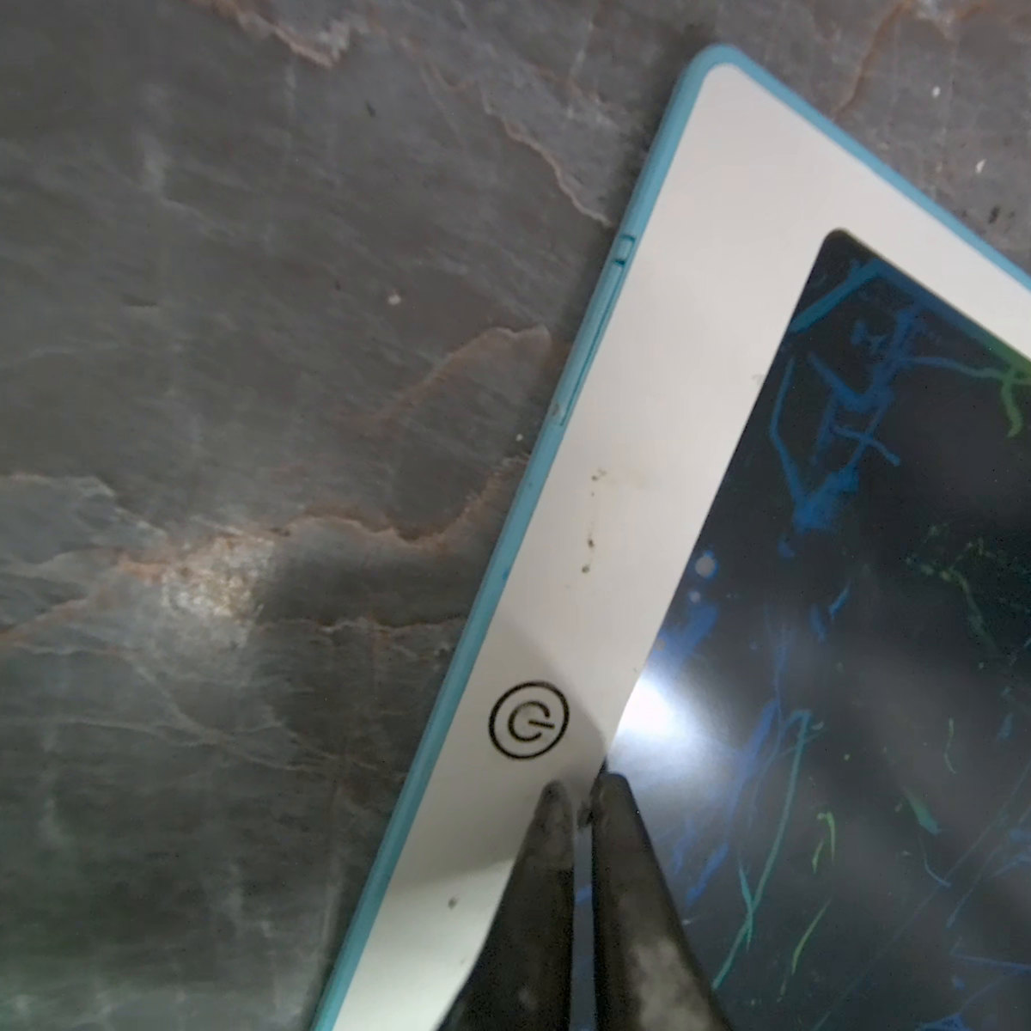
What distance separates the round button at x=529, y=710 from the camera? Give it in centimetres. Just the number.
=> 9.2
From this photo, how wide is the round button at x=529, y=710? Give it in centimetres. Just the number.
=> 1.3
